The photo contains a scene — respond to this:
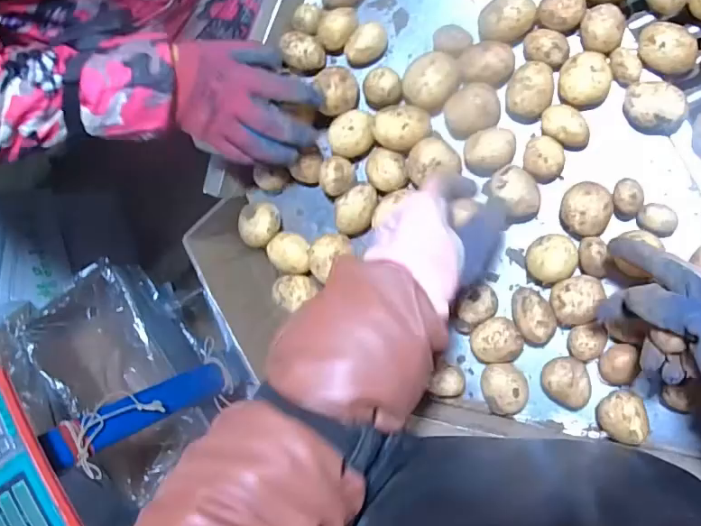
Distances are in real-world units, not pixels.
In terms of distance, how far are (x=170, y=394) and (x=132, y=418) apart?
109 mm

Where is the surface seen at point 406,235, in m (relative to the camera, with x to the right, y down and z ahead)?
(0.042, -0.021, 0.420)

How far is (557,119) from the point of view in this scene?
474mm

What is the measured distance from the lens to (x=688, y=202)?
1.475 ft

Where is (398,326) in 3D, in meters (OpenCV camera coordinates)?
(0.031, 0.041, 0.359)

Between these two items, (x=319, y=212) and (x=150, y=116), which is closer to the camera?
(x=150, y=116)

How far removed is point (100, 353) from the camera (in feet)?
3.479

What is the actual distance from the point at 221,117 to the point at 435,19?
23.9cm

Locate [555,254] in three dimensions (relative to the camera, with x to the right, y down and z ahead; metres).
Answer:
(0.180, -0.010, 0.470)

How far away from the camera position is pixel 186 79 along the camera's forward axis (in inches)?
18.87

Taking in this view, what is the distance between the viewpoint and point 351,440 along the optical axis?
1.176ft

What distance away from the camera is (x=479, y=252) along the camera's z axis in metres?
0.417

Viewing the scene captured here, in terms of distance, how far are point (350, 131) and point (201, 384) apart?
2.118 feet

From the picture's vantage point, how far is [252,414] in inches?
13.37

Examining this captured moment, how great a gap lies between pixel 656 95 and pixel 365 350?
1.095 feet

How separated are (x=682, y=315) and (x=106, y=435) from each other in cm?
77.8

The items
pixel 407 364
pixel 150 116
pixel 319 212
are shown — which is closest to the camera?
pixel 407 364

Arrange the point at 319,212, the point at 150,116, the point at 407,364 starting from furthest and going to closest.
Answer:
1. the point at 319,212
2. the point at 150,116
3. the point at 407,364

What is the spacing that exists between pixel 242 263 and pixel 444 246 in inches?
19.50

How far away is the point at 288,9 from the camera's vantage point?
0.574 metres

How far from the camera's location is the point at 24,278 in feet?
4.239
